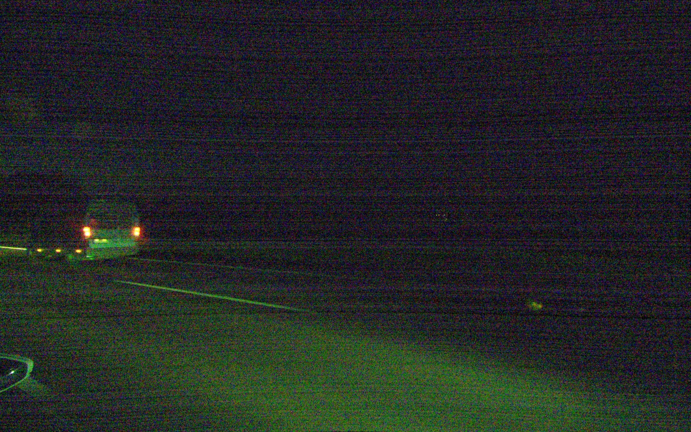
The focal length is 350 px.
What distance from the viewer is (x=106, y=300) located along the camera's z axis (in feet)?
23.6

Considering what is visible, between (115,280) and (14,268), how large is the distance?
5.99m

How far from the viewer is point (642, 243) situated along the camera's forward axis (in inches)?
768

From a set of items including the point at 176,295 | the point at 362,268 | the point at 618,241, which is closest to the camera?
the point at 176,295

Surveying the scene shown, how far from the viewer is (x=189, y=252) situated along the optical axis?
19968 mm

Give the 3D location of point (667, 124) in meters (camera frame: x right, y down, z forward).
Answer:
(20.15, -5.92, 22.17)

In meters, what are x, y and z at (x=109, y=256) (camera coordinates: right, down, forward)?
(-8.47, 1.15, 12.65)

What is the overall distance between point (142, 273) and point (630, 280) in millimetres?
14369

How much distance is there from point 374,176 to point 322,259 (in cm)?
2776

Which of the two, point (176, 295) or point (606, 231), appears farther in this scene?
point (606, 231)

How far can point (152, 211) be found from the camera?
46.2 ft

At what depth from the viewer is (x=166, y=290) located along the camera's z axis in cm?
827

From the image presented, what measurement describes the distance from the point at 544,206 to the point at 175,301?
21.6 metres

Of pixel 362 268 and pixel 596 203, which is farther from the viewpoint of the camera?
pixel 596 203

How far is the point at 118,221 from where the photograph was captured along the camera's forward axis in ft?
42.5

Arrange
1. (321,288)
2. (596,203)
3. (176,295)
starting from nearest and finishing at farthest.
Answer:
(176,295)
(321,288)
(596,203)

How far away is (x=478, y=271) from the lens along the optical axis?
11.8 metres

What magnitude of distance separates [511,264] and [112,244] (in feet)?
45.8

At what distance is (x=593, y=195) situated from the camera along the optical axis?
968 inches

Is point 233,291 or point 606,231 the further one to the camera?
point 606,231

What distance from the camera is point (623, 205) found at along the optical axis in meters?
34.1

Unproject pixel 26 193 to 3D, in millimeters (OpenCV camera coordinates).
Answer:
(-36876, -3178, 40714)

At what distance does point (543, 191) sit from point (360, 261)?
53.3 ft
